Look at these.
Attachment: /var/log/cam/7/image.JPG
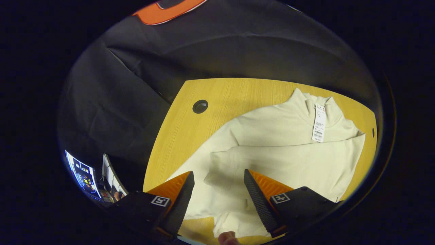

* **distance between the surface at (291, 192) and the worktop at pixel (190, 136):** 307 mm
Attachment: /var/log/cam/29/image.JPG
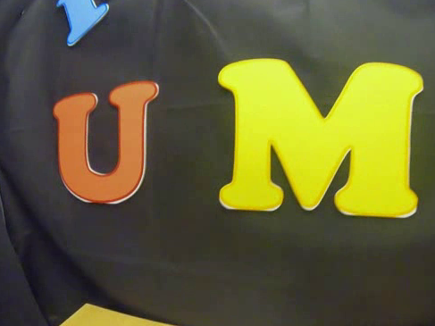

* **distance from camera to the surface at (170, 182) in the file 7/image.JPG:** 101 mm
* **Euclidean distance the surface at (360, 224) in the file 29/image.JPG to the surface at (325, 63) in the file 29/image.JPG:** 322 mm
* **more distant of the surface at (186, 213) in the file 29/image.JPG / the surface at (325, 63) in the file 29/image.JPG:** the surface at (186, 213) in the file 29/image.JPG
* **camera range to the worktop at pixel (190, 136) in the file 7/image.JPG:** 328 mm
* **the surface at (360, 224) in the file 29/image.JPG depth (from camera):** 446 mm
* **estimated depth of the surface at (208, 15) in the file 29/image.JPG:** 478 mm
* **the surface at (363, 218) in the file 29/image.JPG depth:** 446 mm
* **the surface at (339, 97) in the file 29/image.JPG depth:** 437 mm
